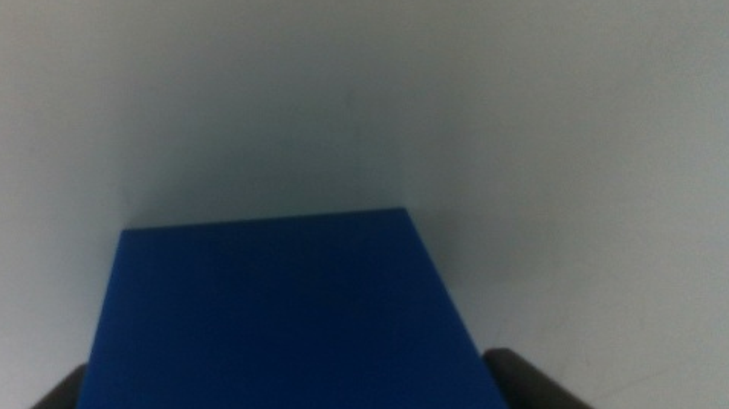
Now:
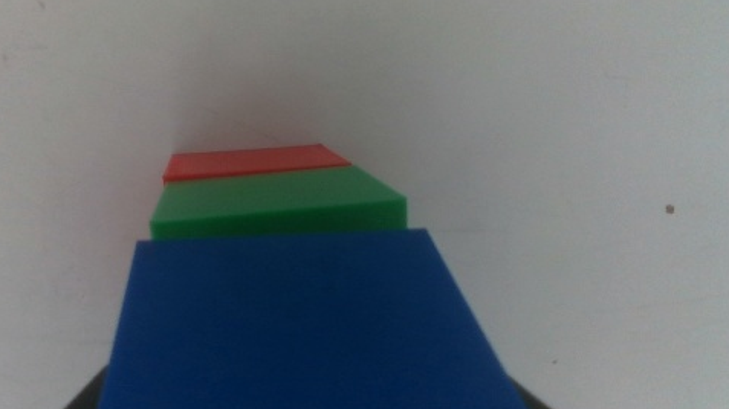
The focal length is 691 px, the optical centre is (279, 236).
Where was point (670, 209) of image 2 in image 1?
out of view
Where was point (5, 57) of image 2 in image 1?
out of view
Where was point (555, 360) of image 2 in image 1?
out of view
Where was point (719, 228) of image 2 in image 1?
out of view
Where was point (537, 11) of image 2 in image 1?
out of view
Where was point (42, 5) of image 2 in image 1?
out of view
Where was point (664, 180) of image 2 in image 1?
out of view
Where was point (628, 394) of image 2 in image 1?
out of view
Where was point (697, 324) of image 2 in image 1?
out of view
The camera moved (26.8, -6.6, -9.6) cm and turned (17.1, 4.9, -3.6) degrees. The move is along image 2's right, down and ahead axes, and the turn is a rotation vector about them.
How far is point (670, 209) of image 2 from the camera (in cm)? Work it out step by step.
Same point in image 1: out of view, so can't triangulate
Estimated depth ≈ 26.3 cm
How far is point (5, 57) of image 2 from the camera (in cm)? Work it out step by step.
Same point in image 1: out of view, so can't triangulate
Estimated depth ≈ 21.1 cm
